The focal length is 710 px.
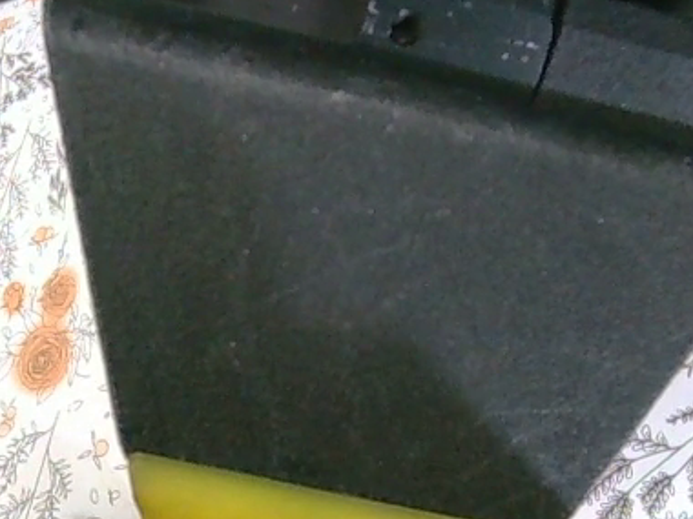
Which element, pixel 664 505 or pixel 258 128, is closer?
pixel 258 128

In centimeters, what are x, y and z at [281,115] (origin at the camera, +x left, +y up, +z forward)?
(0.4, 1.0, 4.8)

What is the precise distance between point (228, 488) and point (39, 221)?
0.456 metres

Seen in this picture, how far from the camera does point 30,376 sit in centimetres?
41.5

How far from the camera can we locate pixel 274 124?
1.89 inches

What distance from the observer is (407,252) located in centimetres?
5.1

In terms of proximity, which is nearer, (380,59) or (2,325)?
(380,59)

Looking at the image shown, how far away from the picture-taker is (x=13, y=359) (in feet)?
1.395

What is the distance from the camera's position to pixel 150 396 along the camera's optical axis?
0.055 meters

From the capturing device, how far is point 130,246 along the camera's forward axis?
5.1 centimetres

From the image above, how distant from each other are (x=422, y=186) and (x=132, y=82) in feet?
0.068

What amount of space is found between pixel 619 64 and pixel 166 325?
4.0cm

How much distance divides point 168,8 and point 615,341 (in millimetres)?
40

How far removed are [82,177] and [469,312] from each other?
0.029 meters

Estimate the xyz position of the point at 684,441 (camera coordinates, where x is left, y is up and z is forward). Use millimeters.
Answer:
(-131, -71, 281)

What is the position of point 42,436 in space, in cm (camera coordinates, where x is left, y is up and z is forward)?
(17.6, -10.2, 39.4)

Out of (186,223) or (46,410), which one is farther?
(46,410)

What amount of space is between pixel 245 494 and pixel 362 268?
0.070ft

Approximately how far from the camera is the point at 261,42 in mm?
48

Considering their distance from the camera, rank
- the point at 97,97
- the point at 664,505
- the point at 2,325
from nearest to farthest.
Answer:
the point at 97,97
the point at 664,505
the point at 2,325

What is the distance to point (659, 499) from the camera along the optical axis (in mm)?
276

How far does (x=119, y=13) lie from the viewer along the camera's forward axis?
4.8 centimetres

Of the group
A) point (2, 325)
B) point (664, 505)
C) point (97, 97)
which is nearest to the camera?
point (97, 97)
